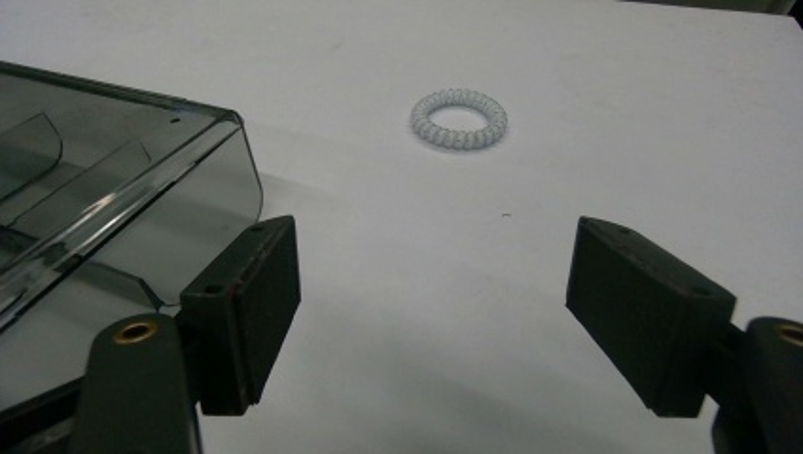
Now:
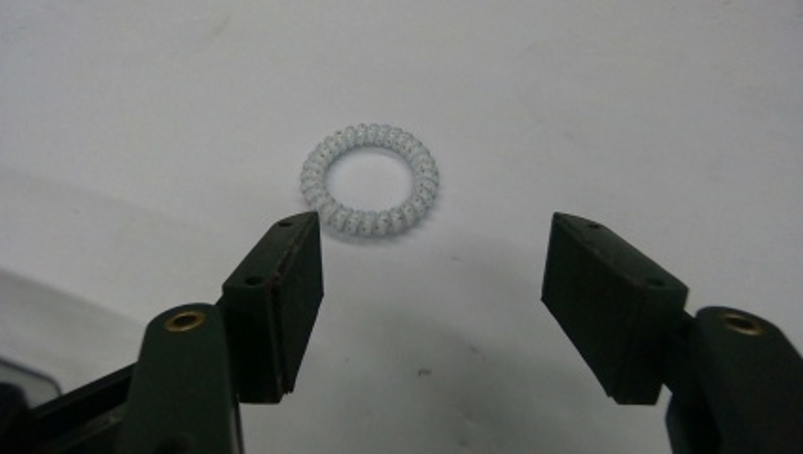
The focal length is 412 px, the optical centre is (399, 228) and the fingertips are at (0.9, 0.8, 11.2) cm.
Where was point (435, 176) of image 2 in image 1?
[505, 121]
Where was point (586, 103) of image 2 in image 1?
[610, 86]
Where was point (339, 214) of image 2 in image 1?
[440, 132]
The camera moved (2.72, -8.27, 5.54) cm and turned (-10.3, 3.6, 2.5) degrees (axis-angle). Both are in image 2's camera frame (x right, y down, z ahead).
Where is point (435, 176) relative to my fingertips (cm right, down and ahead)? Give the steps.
Same point in image 1: (505, 121)
Lens distortion: small
With the camera's turn undone = (505, 121) rotated by (10.3, -3.6, -2.5) degrees = (477, 35)
Parallax in y = 35 - 176 = -141 px
Pixels from centre = 35 - 228 = -193 px
Depth = (focal length * move down - pixels from centre * move ahead) / parallax = (412 * (-8.27) - (-193) * 5.54) / (-141) = (-3407.24 - (-1069.22)) / (-141) = -2338.02 / (-141) = 16.6 cm
Right of the camera = (x - centre x) * depth / focal length = (435 - 399) * 16.6 / 412 = 1.5 cm
Down from the camera = (y - centre y) * depth / focal length = (176 - 228) * 16.6 / 412 = -2.1 cm
From the fingertips = (right, down, depth) - fingertips = (1.5, -2.1, 16.6) - (0.9, 0.8, 11.2) = (0.6, -2.9, 5.4) cm
Would the fingertips close on that exact spot? no
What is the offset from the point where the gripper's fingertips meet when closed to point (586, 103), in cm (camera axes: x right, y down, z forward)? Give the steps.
Same point in image 1: (610, 86)
Lens distortion: small
With the camera's turn undone = (610, 86) rotated by (10.3, -3.6, -2.5) degrees = (586, -7)
Parallax in y = -7 - 103 = -110 px
Pixels from centre = -7 - 228 = -235 px
Depth = (focal length * move down - pixels from centre * move ahead) / parallax = (412 * (-8.27) - (-235) * 5.54) / (-110) = (-3407.24 - (-1301.9)) / (-110) = -2105.34 / (-110) = 19.1 cm
Right of the camera = (x - centre x) * depth / focal length = (586 - 399) * 19.1 / 412 = 8.7 cm
Down from the camera = (y - centre y) * depth / focal length = (103 - 228) * 19.1 / 412 = -5.8 cm
From the fingertips = (right, down, depth) - fingertips = (8.7, -5.8, 19.1) - (0.9, 0.8, 11.2) = (7.8, -6.6, 7.9) cm
Would the fingertips close on that exact spot? no
